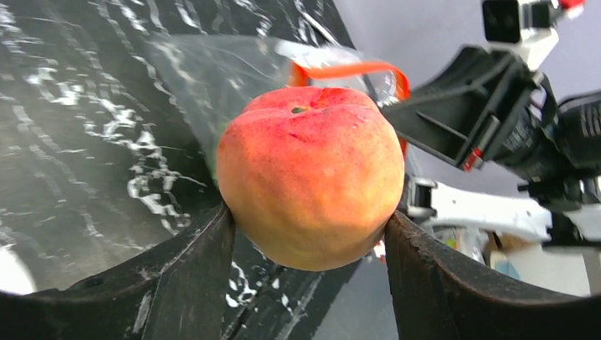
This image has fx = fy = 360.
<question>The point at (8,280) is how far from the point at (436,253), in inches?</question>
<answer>14.2</answer>
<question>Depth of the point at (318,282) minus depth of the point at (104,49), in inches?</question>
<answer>7.6</answer>
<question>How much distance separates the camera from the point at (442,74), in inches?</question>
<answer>12.1</answer>
